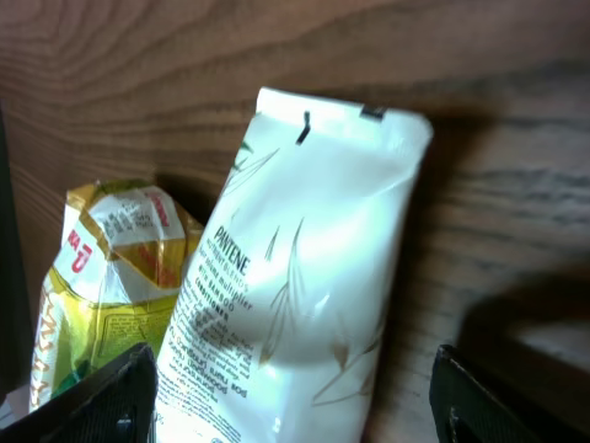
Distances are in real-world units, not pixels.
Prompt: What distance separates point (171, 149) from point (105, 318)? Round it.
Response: ~7 cm.

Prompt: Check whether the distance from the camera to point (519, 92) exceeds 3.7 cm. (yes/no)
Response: Yes.

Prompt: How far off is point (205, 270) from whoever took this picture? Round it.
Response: ~10 cm.

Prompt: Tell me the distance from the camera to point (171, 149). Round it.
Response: ~17 cm.

